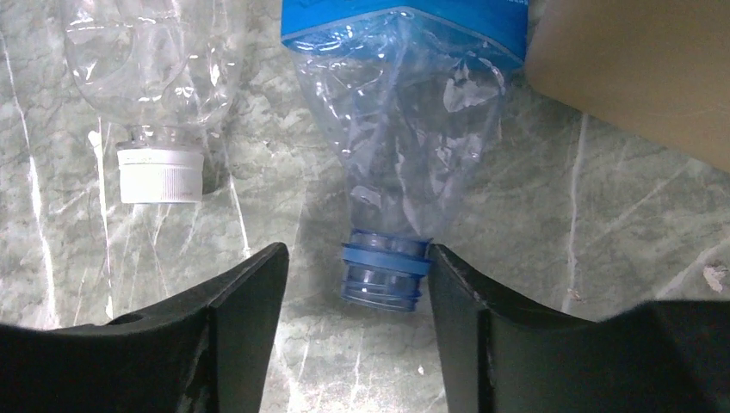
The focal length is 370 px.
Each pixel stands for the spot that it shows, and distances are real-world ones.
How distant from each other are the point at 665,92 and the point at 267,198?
145mm

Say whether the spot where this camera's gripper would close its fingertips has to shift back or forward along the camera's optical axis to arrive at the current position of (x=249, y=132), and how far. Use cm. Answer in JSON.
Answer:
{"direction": "forward", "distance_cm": 2.2}

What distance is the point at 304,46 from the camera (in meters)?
0.136

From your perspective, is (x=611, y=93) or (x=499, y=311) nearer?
(x=499, y=311)

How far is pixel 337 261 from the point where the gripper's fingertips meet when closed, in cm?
1.6

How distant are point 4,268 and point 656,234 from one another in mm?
303

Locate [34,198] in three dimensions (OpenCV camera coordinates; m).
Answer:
(-0.173, -0.003, 0.190)

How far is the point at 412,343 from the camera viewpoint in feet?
0.506

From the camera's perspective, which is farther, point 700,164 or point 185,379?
point 700,164

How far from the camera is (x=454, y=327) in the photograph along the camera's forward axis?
9.7 cm

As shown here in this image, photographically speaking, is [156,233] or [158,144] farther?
[156,233]

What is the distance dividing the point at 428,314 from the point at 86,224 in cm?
17.2

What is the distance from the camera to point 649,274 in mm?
140

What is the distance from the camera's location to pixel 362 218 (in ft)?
0.450

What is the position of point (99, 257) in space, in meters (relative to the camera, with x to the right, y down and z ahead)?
(-0.134, 0.026, 0.182)

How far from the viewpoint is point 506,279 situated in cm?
14.9

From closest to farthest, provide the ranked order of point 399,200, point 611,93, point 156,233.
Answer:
point 611,93, point 399,200, point 156,233

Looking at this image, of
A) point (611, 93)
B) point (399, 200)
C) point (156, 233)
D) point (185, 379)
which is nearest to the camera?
point (185, 379)

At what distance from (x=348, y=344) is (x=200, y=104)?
126mm

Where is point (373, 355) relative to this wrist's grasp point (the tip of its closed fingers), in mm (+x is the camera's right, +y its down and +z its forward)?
(6, 45, 7)

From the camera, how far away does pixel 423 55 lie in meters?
0.124

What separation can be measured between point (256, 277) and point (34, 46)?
0.198 metres

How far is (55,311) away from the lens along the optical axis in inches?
7.27

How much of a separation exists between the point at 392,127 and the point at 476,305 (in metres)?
0.070

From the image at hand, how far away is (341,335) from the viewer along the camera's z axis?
0.523 feet

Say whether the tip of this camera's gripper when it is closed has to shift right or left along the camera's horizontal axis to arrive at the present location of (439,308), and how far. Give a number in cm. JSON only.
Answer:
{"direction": "right", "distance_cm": 2.7}

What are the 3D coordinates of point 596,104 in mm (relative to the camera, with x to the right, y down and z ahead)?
(76, -34, 125)
